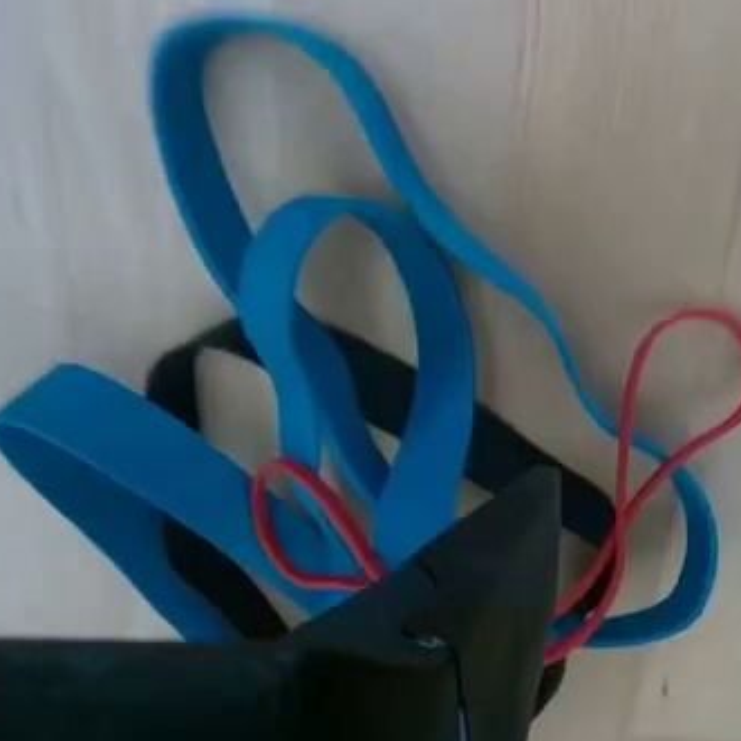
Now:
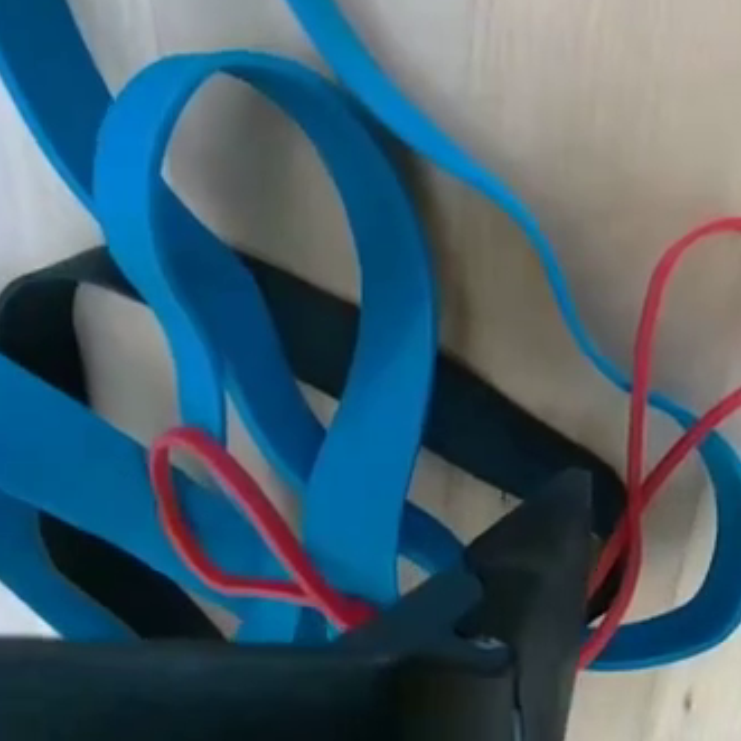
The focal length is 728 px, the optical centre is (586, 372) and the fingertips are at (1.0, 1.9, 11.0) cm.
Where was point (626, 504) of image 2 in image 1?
[615, 522]
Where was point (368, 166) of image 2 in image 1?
[427, 267]
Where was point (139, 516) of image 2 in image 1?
[240, 527]
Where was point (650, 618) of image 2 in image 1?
[633, 613]
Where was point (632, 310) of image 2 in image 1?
[620, 375]
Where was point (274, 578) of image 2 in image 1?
[342, 576]
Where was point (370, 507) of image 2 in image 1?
[422, 521]
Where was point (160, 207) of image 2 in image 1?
[286, 305]
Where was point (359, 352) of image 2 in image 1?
[415, 403]
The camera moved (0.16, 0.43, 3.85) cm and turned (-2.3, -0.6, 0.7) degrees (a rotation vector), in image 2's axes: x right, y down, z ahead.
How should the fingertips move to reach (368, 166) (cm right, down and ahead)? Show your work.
Same point in image 1: (427, 267)
Lens distortion: small
Corrected for the turn = (427, 267) rotated by (2.3, 0.6, -0.7) degrees = (432, 239)
Parallax in y = 239 - 166 = 73 px
Pixels from centre = 239 - 372 = -133 px
Depth = (focal length · move down - pixels from centre · move ahead) / parallax = (728 · 0.43 - (-133) · 3.85) / 73 = (313.04 - (-512.05)) / 73 = 825.09 / 73 = 11.3 cm
Right of the camera = (x - centre x) · depth / focal length = (368 - 586) · 11.3 / 728 = -3.4 cm
Down from the camera = (y - centre y) · depth / focal length = (166 - 372) · 11.3 / 728 = -3.2 cm
From the fingertips = (right, down, depth) - fingertips = (-3.4, -3.2, 11.3) - (1.0, 1.9, 11.0) = (-4.4, -5.1, 0.3) cm
Between the fingers? no
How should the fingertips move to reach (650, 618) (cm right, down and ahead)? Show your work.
Same point in image 1: (633, 613)
Lens distortion: small
Corrected for the turn = (633, 613) rotated by (2.3, 0.6, -0.7) degrees = (643, 581)
Parallax in y = 581 - 618 = -37 px
Pixels from centre = 581 - 372 = 209 px
Depth = (focal length · move down - pixels from centre · move ahead) / parallax = (728 · 0.43 - 209 · 3.85) / (-37) = (313.04 - 804.65) / (-37) = -491.61 / (-37) = 13.3 cm
Right of the camera = (x - centre x) · depth / focal length = (650 - 586) · 13.3 / 728 = 1.2 cm
Down from the camera = (y - centre y) · depth / focal length = (618 - 372) · 13.3 / 728 = 4.5 cm
From the fingertips = (right, down, depth) - fingertips = (1.2, 4.5, 13.3) - (1.0, 1.9, 11.0) = (0.2, 2.6, 2.3) cm
Between the fingers? no
